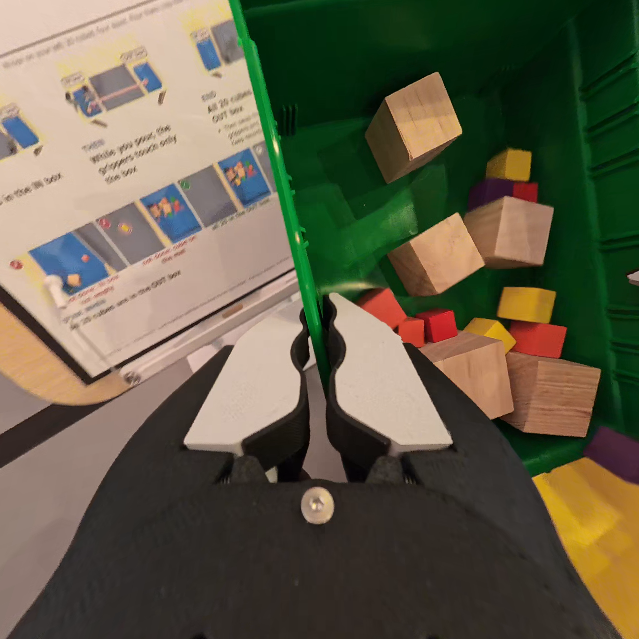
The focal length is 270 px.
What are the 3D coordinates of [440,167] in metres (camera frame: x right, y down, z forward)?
(0.092, -0.116, 0.205)

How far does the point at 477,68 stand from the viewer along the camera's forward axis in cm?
17.6

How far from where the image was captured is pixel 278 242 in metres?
0.24

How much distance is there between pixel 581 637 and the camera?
0.119 feet

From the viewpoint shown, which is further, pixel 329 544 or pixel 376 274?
pixel 376 274

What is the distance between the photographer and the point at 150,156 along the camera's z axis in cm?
19.6

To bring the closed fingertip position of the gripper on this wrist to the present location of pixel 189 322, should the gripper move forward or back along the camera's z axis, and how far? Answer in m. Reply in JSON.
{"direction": "forward", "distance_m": 0.094}

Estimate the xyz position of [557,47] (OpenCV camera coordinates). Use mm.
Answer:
(148, -169, 166)

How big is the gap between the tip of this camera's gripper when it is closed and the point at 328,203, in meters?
0.09

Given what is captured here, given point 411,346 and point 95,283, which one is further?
point 95,283

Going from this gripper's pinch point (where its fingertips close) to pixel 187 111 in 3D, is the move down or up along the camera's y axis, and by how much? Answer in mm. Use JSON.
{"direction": "up", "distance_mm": 141}

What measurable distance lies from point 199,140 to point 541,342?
0.974 feet

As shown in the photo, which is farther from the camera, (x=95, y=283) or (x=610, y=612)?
(x=610, y=612)

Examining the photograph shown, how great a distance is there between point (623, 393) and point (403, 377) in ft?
0.67

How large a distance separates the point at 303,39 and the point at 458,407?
6.91 inches

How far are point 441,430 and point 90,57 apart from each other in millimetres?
284

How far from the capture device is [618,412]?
18.2 centimetres

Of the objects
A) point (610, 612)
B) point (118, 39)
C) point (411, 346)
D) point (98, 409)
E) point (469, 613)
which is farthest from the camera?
point (98, 409)

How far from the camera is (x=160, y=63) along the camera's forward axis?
18.3cm

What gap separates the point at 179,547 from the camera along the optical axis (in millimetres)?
44

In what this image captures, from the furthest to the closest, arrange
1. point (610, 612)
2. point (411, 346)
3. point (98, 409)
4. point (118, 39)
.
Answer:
point (98, 409) → point (610, 612) → point (118, 39) → point (411, 346)

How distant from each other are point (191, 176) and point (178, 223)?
37 mm

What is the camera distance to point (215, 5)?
0.600ft

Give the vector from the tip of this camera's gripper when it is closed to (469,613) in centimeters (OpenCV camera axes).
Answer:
(2.1, 5.2, -10.5)

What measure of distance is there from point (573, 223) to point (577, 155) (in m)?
0.04

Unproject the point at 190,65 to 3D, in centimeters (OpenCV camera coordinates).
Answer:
(-9.0, -17.8, 18.8)

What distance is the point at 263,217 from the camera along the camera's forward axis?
0.764ft
